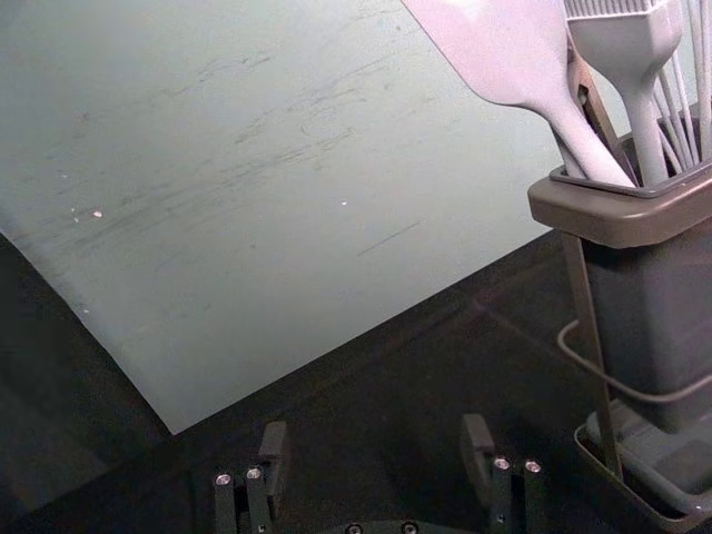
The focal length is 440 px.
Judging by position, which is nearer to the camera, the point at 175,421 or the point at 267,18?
the point at 267,18

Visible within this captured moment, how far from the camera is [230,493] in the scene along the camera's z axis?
13.9cm

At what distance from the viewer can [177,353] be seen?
678 millimetres

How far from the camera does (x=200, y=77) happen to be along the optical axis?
0.589 m

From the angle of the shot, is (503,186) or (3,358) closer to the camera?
(3,358)

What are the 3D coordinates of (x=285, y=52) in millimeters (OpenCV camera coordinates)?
(-102, -293, 615)

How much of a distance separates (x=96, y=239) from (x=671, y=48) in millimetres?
649

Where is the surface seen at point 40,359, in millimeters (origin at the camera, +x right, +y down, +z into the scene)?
(-394, 124, 539)

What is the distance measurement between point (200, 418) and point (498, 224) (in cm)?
62.3

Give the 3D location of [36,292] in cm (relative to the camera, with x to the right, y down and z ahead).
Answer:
(-40.3, 4.0, 54.3)

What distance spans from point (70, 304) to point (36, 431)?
6.61 inches

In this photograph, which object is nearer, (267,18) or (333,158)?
(267,18)

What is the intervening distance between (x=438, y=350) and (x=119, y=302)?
0.466 meters

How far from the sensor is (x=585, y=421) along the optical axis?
1.168 feet

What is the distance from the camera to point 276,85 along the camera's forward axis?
623 millimetres

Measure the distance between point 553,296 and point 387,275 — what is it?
1.100ft

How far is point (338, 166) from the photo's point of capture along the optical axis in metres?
0.686

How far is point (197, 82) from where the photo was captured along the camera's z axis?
58.9 centimetres

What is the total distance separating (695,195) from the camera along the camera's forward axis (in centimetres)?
18.9

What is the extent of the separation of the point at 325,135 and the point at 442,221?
10.11 inches

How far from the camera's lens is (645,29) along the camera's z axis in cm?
16.5

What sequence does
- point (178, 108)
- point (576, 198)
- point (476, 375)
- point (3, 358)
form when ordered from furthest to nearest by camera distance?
point (178, 108)
point (3, 358)
point (476, 375)
point (576, 198)

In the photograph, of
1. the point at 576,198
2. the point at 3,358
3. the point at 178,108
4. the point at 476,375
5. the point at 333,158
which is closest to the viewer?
the point at 576,198
